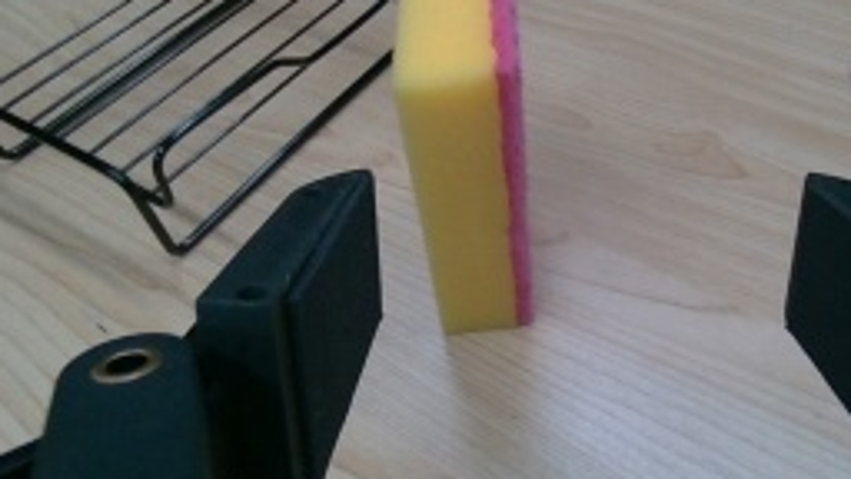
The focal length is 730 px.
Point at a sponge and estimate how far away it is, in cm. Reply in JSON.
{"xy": [457, 84], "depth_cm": 16.4}
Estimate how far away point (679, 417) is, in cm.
22.2
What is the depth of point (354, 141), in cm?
30.9
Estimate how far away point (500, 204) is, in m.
0.20
